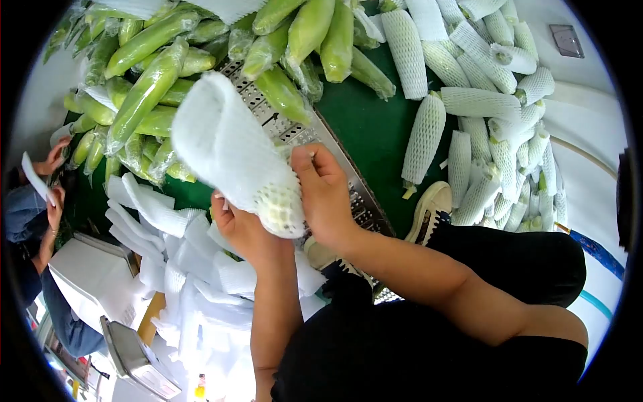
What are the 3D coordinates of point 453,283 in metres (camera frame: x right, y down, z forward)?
(0.196, 0.119, 0.235)

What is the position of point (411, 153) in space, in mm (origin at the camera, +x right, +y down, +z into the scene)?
(209, -109, 425)

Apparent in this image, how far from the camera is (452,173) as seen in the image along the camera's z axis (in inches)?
18.34

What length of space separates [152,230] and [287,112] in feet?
1.527

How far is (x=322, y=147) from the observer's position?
0.246 meters

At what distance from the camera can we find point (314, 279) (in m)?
0.460

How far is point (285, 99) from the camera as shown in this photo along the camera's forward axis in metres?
0.330

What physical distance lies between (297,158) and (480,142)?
1.611 feet

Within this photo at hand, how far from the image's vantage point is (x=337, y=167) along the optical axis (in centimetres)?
25.0

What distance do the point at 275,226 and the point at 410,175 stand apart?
35.4cm

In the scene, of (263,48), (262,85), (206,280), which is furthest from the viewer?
(206,280)

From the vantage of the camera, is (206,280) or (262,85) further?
(206,280)

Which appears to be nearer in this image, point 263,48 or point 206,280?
point 263,48

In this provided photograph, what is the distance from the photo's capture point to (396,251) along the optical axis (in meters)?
0.249

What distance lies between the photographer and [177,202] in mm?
427

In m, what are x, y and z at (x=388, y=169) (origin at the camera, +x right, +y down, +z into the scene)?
(0.168, -0.076, 0.478)

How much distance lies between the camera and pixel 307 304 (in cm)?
47.0

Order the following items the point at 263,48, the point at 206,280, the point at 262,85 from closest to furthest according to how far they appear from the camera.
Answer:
the point at 263,48
the point at 262,85
the point at 206,280

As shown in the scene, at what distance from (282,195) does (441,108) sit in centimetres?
40.8

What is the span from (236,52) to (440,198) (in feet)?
1.757

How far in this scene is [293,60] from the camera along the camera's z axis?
9.24 inches

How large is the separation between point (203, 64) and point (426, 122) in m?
0.450
